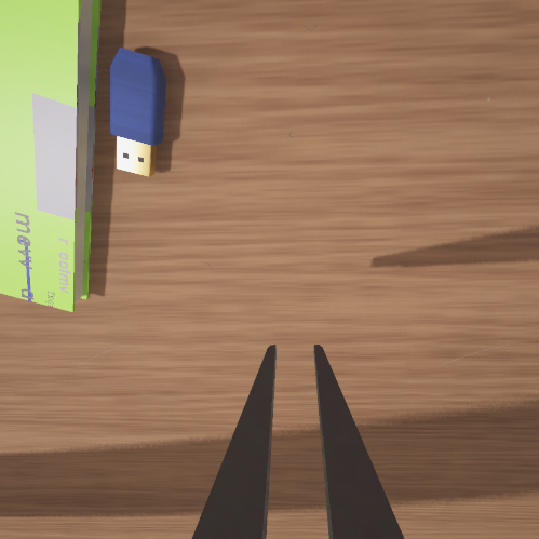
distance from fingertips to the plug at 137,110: 3.6 inches
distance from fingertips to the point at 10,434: 8.8 inches
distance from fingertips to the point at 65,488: 10.0 inches
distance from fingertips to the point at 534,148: 4.3 inches
